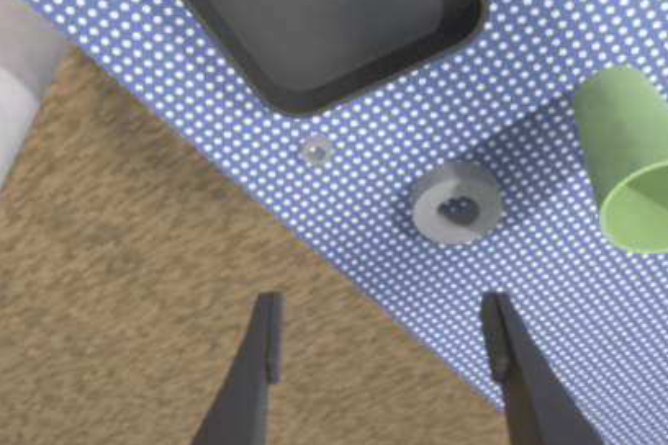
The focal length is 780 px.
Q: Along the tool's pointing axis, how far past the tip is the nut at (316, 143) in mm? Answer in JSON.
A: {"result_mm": 324}
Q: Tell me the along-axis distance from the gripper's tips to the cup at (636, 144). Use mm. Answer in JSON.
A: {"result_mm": 246}
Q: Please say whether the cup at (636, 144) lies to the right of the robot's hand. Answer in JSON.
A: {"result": true}
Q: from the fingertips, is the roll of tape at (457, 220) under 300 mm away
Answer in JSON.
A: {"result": false}
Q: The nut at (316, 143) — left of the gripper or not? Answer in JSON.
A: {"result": true}
